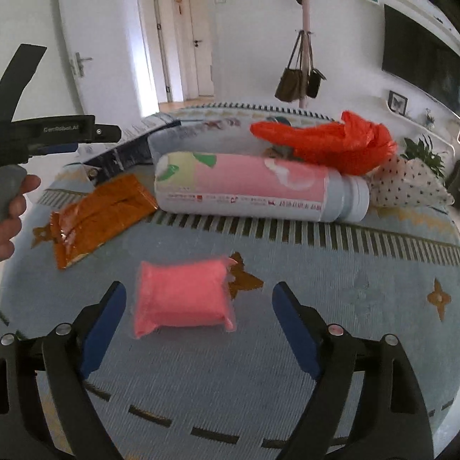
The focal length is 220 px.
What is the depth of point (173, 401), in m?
0.091
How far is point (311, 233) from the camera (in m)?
0.157
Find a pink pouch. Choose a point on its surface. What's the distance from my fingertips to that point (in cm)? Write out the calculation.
Where the fingertips would meet: pixel (202, 290), depth ≈ 12.9 cm
Pink pouch: pixel (182, 297), depth ≈ 11.9 cm
Forward = object depth - fingertip depth = 11.9 - 12.9 = -1.0 cm
Right of the fingertips ≈ -1.1 cm
Down from the fingertips ≈ 0.1 cm
Total distance = √(forward² + right² + down²) = √((-1.0)² + (-1.1)² + 0.1²) = 1.5 cm
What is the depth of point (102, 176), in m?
0.229
